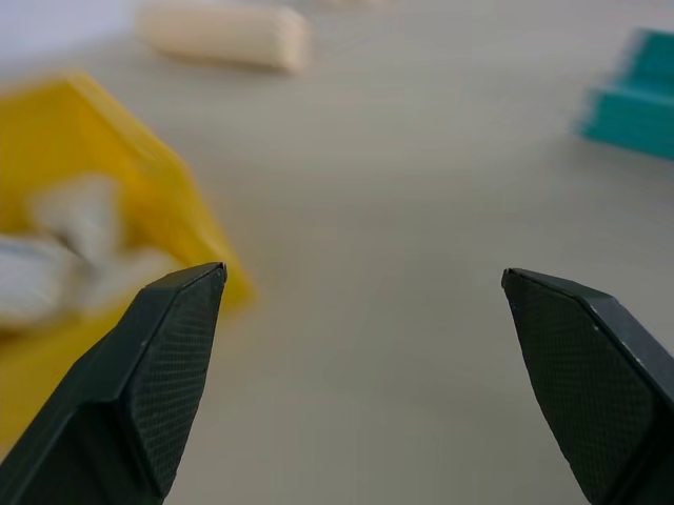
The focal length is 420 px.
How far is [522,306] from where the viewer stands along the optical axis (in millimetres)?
92

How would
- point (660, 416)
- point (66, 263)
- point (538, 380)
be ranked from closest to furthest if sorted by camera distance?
point (660, 416) < point (538, 380) < point (66, 263)

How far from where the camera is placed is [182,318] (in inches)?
2.90

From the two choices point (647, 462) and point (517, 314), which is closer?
point (647, 462)

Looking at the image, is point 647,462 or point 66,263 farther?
point 66,263

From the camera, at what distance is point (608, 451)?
0.064 meters

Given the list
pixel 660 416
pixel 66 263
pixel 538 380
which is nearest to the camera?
pixel 660 416

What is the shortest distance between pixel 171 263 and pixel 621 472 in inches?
7.51

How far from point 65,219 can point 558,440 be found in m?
0.249

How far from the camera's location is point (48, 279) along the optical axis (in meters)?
0.208

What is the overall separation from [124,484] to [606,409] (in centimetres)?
7.4

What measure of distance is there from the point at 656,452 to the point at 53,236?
0.262 m

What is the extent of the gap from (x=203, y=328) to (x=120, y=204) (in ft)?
0.608

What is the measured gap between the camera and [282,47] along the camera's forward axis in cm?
42.6

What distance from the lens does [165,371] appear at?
0.066 meters

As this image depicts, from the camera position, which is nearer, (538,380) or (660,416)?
(660,416)

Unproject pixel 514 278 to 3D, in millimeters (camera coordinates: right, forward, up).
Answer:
(42, 97, -6)

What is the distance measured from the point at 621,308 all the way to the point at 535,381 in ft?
0.075

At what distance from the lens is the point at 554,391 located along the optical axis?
0.077 metres

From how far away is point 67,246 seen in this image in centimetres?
21.9

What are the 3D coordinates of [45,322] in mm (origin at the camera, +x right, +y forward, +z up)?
(-147, 209, -35)

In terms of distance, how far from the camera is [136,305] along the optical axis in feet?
0.234

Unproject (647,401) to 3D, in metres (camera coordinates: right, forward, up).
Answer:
(0.044, 0.058, -0.021)
